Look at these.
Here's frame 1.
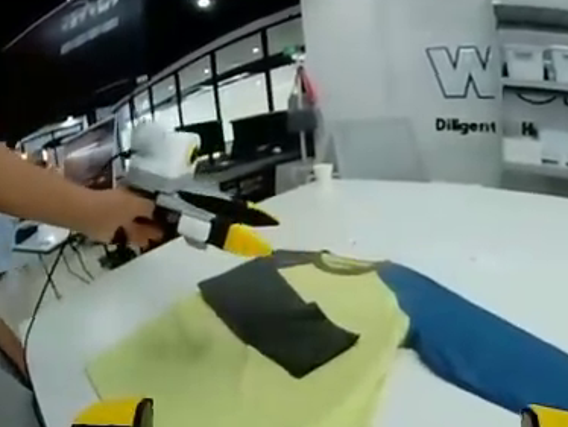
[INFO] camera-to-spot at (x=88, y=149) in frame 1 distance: 81.6 cm
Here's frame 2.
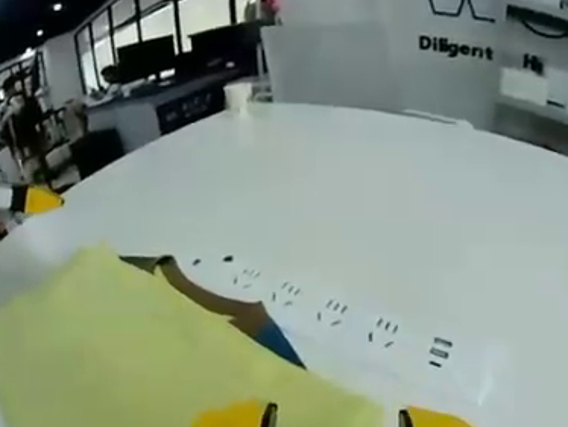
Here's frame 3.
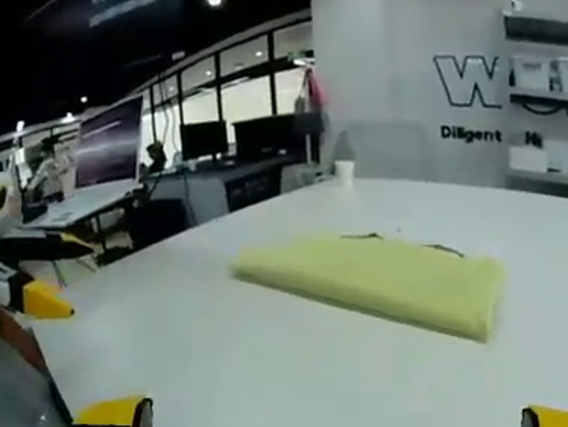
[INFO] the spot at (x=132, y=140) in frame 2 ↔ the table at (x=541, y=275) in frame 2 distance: 241.8 cm
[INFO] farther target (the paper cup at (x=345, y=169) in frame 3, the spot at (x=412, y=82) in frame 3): the spot at (x=412, y=82) in frame 3
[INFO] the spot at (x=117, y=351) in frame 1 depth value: 37.5 cm
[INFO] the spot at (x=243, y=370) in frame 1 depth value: 31.5 cm
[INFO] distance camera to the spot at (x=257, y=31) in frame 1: 378.5 cm
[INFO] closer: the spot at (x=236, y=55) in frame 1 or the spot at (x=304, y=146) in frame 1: the spot at (x=304, y=146) in frame 1
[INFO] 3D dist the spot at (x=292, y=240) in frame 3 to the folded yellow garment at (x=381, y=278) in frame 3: 23.2 cm
